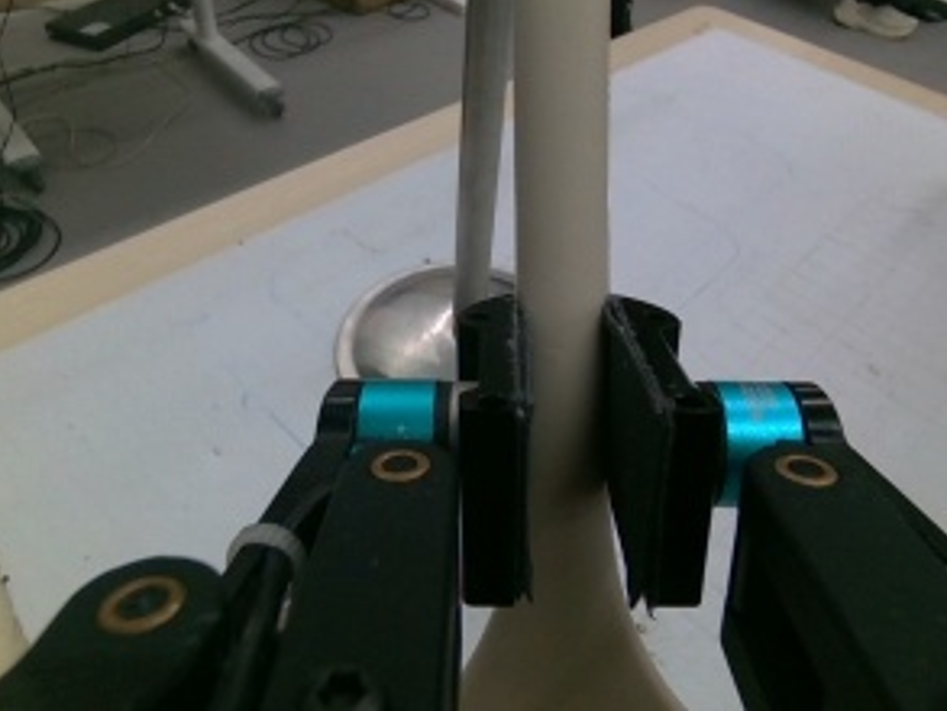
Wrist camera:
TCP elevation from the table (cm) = 21
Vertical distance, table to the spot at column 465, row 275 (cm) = 6
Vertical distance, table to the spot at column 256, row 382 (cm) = 0
